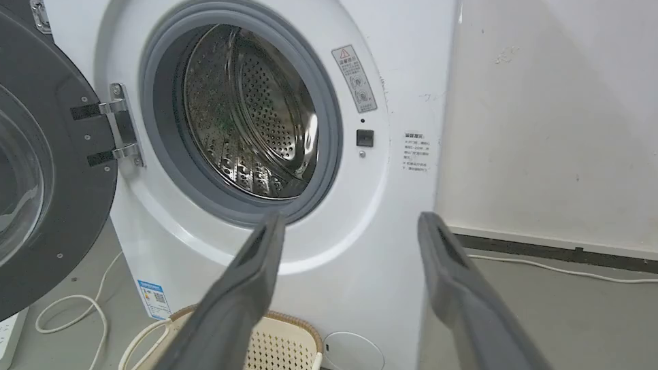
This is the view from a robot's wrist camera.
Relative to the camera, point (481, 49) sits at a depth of 785 millimetres.
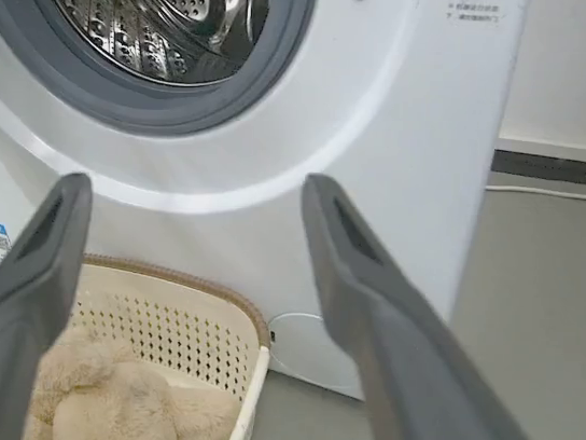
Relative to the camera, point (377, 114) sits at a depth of 394 millimetres.
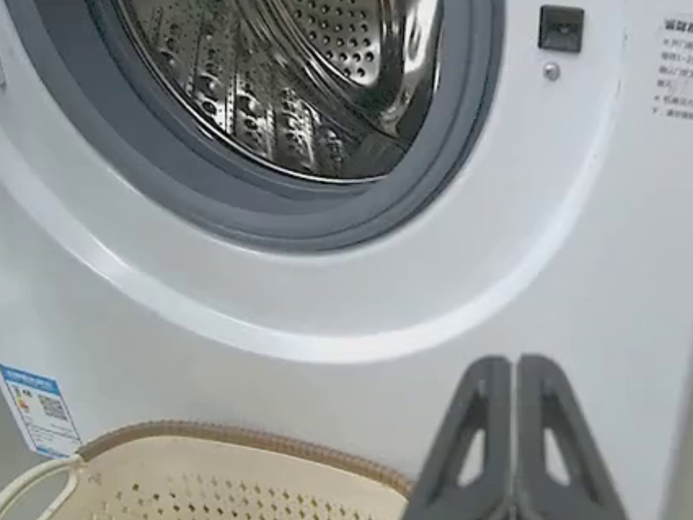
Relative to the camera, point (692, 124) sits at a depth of 369 millimetres.
